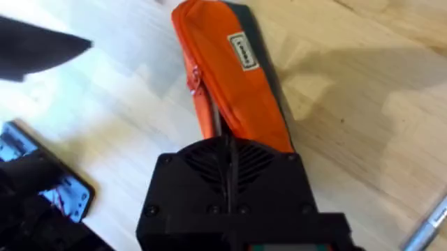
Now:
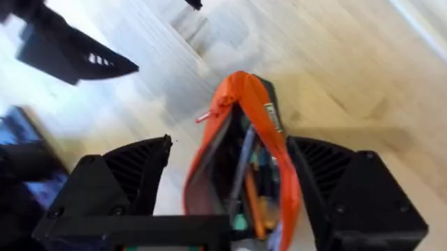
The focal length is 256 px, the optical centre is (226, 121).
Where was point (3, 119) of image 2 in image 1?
[1, 137]
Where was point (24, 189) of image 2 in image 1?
[41, 198]
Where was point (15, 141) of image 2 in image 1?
[17, 156]
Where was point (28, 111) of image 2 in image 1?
[20, 124]
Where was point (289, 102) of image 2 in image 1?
[277, 24]
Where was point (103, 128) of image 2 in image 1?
[91, 119]
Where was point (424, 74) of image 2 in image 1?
out of view
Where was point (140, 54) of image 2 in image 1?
[96, 25]
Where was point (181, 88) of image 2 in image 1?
[151, 50]
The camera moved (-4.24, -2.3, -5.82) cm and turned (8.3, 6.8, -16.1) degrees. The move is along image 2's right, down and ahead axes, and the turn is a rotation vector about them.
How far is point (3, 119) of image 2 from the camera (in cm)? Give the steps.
In image 1: (1, 137)
Lens distortion: small
With the camera's turn undone = (1, 137) rotated by (-8.3, -6.8, 16.1) degrees = (-60, 102)
Parallax in x = -60 - 3 = -63 px
Pixels from centre = -60 - 226 = -286 px
Depth = (focal length * move right - pixels from centre * move ahead) / parallax = (256 * (-4.24) - (-286) * (-5.82)) / (-63) = (-1085.44 - 1664.52) / (-63) = -2749.96 / (-63) = 43.7 cm
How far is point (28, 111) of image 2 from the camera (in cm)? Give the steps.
In image 1: (20, 124)
Lens distortion: small
With the camera's turn undone = (20, 124) rotated by (-8.3, -6.8, 16.1) degrees = (-31, 95)
Parallax in x = -31 - 28 = -59 px
Pixels from centre = -31 - 226 = -257 px
Depth = (focal length * move right - pixels from centre * move ahead) / parallax = (256 * (-4.24) - (-257) * (-5.82)) / (-59) = (-1085.44 - 1495.74) / (-59) = -2581.18 / (-59) = 43.7 cm
